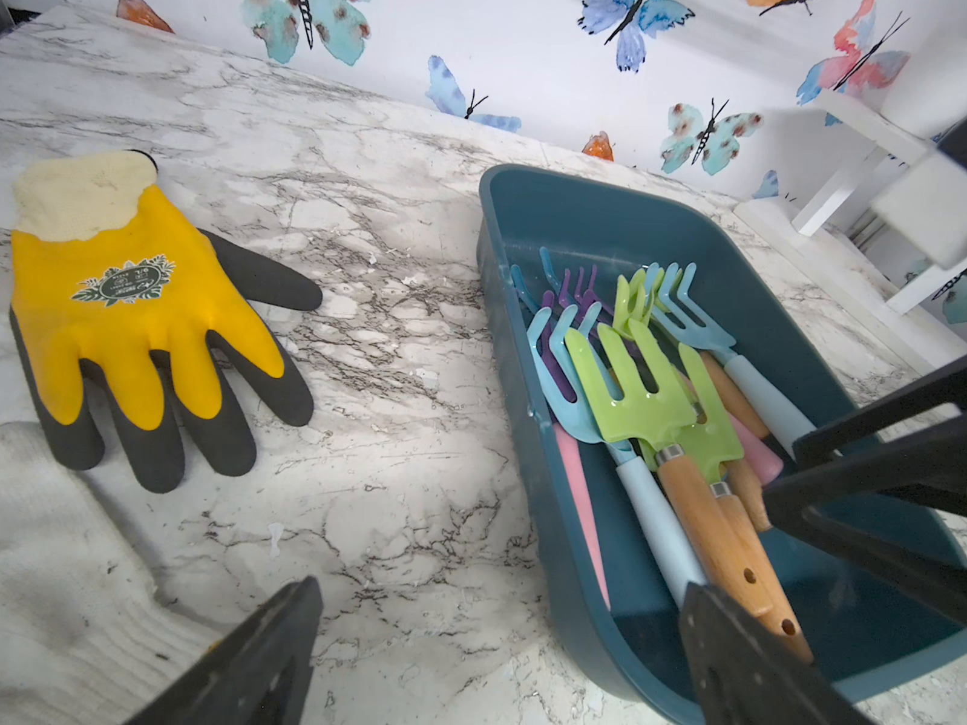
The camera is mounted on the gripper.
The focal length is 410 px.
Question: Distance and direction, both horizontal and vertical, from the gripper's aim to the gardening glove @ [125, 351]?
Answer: 0.183 m left; 0.005 m up

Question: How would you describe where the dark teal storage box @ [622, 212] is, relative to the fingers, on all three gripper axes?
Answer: 0.117 m right; 0.038 m up; 0.342 m forward

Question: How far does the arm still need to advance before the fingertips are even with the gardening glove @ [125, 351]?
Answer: 0.119 m

